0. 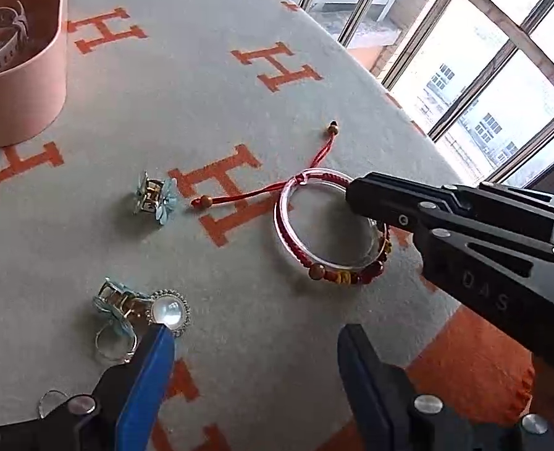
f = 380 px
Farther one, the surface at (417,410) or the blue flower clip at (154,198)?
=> the blue flower clip at (154,198)
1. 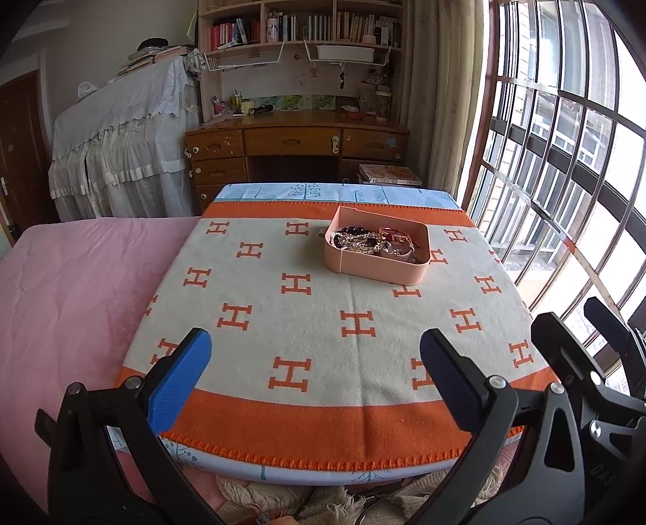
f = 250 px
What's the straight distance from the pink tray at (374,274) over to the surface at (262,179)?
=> approximately 1155 millimetres
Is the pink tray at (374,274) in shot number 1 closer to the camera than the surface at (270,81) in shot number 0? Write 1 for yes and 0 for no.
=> 0
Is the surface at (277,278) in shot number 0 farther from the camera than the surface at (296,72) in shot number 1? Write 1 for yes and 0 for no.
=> 0
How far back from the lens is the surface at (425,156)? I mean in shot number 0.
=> approximately 246 millimetres
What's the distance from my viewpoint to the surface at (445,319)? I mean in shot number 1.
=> approximately 328 millimetres
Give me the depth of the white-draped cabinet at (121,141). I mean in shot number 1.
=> approximately 1031 millimetres
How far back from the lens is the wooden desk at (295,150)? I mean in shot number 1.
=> approximately 1170 millimetres
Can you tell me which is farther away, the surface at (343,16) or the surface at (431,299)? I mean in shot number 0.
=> the surface at (343,16)
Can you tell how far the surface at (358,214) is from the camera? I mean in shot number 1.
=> approximately 471 millimetres
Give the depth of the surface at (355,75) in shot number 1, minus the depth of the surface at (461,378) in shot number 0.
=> 1128 millimetres
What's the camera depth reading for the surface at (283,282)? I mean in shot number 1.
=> approximately 388 millimetres
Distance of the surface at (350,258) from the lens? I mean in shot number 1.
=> approximately 381 millimetres
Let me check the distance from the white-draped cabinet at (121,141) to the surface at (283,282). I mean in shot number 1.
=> approximately 1475 millimetres
